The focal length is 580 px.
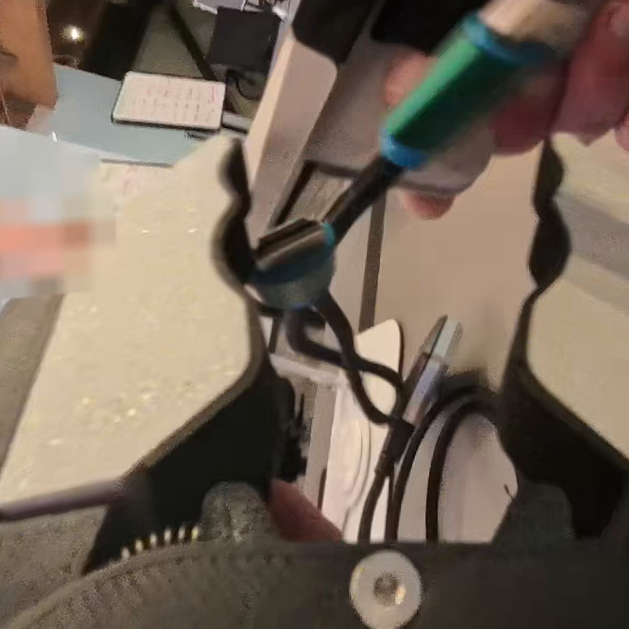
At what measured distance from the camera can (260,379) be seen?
79mm

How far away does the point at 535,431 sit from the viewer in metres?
0.07

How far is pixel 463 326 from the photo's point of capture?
1.354ft

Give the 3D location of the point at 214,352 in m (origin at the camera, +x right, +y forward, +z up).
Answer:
(-0.012, 0.080, -0.004)

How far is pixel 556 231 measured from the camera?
90mm

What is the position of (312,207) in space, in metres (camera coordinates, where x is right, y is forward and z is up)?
(0.000, 0.159, 0.031)

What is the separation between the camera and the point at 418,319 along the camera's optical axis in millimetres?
495

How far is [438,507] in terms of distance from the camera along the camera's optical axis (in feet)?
1.35

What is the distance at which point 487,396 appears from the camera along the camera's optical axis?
1.177 ft

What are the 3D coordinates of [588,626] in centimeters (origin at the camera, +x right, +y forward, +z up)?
(2.2, 5.1, -2.4)

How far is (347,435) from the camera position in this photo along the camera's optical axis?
1.918 feet

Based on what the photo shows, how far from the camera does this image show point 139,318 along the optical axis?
0.280ft
